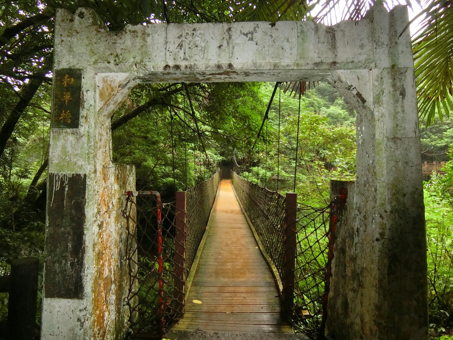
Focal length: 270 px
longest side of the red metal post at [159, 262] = 3.5 ft
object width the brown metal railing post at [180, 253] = 0.3 ft
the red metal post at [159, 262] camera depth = 6.7 ft
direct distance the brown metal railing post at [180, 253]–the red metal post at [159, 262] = 1.0 ft
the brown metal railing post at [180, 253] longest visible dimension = 3.6 ft
